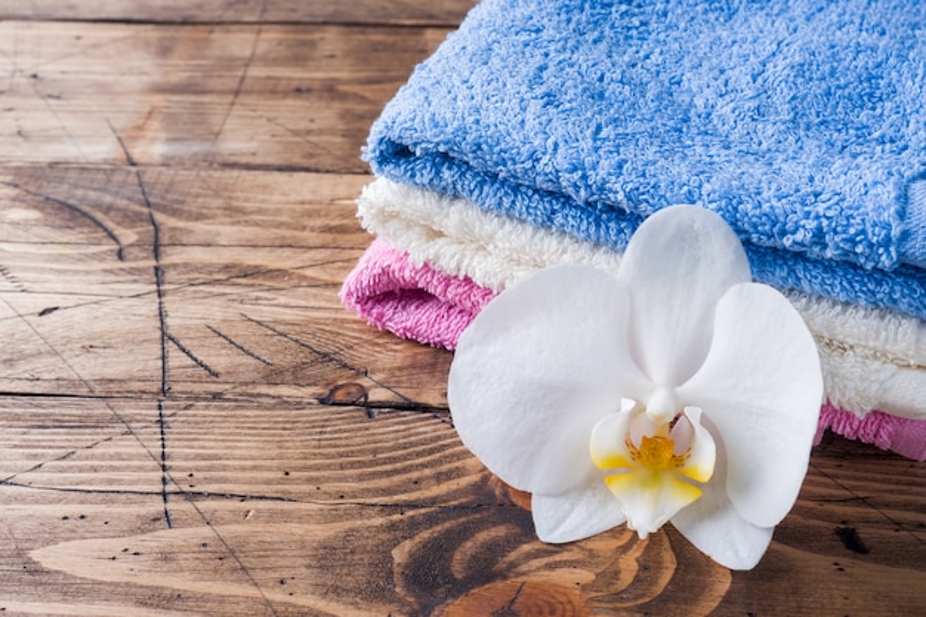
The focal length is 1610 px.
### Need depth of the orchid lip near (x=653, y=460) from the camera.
That's 16.2 in.

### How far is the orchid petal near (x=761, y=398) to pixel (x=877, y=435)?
roughly 2.5 in

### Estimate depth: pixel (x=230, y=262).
Looks like 21.0 in.

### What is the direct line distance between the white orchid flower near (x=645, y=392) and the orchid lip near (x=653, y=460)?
About 0.7 in.

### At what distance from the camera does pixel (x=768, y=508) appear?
15.9 in or so.

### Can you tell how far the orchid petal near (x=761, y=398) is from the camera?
The camera is 16.0 in from the orchid petal near (x=761, y=398).

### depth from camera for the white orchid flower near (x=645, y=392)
Around 16.5 in.

